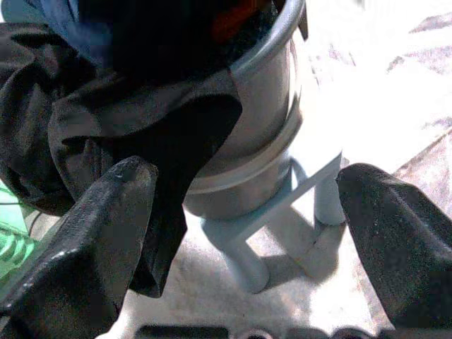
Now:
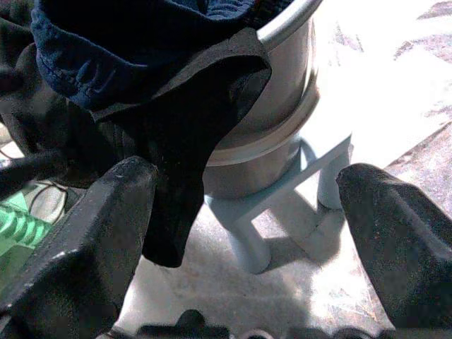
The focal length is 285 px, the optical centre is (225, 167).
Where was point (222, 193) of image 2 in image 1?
[214, 215]
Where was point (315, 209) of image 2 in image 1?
[312, 225]
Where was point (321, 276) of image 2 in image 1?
[320, 294]
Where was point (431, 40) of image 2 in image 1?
[422, 53]
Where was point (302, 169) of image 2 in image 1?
[293, 188]
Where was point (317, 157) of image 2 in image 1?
[308, 175]
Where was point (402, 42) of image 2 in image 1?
[393, 57]
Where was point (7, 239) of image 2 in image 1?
[5, 262]
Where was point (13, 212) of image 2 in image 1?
[12, 235]
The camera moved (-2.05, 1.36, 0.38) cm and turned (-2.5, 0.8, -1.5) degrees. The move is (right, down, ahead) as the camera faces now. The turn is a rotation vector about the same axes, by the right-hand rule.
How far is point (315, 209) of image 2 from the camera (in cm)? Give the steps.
Same point in image 1: (312, 225)
Lens distortion: small
Corrected for the turn = (312, 225) rotated by (2.5, -0.8, 1.5) degrees = (306, 214)
Shift in x = 306 − 315 = -9 px, too small to triangulate
Depth ≈ 69.8 cm
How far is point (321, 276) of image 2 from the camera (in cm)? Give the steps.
Same point in image 1: (320, 294)
Lens distortion: small
Corrected for the turn = (320, 294) rotated by (2.5, -0.8, 1.5) degrees = (311, 281)
Shift in x = 311 − 321 = -10 px
Pixels from centre = 311 − 225 = 86 px
Depth = (focal length × move right − pixels from centre × move ahead) / shift = (285 × (-2.05) − 86 × 0.38) / (-10) = (-584.25 − 32.68) / (-10) = -616.93 / (-10) = 61.7 cm
